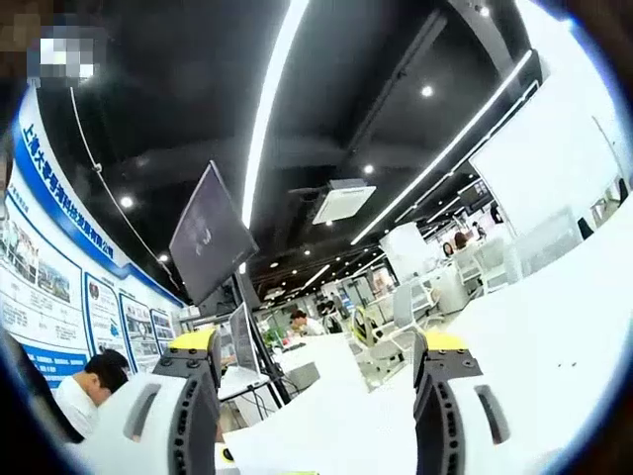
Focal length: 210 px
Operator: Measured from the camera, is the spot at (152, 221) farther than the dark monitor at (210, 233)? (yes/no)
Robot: yes
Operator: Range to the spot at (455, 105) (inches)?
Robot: 95.4 in
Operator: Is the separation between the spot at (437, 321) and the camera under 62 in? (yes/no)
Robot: no
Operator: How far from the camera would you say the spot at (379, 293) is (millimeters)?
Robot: 4798 mm
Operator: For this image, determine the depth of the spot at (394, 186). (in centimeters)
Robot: 420.6 cm
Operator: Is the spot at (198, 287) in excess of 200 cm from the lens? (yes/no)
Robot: no
